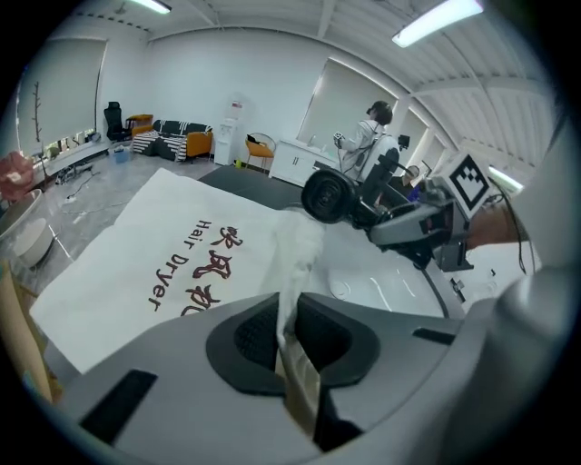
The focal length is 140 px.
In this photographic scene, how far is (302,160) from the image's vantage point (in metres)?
2.075

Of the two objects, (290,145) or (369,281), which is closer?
(369,281)

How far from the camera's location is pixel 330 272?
1.262 feet

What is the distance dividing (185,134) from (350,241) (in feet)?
11.323

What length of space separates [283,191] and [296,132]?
2.528 m

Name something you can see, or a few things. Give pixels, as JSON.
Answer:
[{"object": "dryer", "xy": [329, 195]}, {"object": "white cloth bag", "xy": [162, 264]}]

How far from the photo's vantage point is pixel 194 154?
2.032 metres

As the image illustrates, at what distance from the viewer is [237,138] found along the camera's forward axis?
7.429 feet

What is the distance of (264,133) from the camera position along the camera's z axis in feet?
7.447

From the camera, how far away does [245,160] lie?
2553 mm

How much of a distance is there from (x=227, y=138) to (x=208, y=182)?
8.174ft

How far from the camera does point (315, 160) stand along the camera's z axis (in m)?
2.068

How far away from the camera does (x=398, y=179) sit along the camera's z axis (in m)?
1.686

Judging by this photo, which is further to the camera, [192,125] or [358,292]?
[192,125]

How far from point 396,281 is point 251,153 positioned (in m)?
2.242

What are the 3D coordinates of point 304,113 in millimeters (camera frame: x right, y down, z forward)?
(297, -2064, 2047)

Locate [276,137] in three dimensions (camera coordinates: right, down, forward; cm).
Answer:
(-22.3, -168.6, 231.1)

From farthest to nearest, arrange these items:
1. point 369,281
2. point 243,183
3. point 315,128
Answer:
point 315,128
point 369,281
point 243,183
